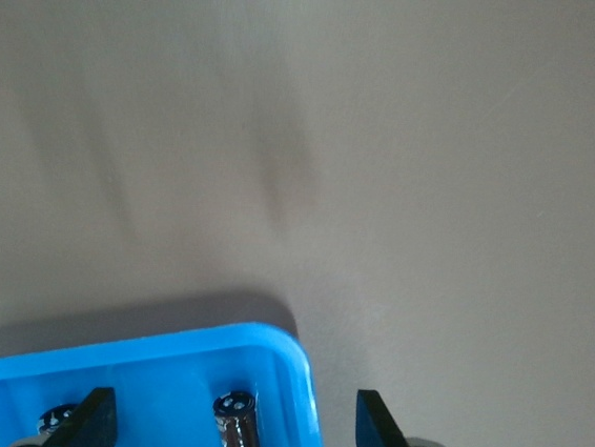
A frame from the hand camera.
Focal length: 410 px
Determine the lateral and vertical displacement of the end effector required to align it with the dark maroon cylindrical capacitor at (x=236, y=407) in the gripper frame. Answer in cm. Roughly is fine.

Left by 1 centimetre, down by 5 centimetres

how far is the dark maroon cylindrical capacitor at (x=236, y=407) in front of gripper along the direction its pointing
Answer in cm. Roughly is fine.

10 centimetres

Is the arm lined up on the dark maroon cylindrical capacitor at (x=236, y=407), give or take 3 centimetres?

No

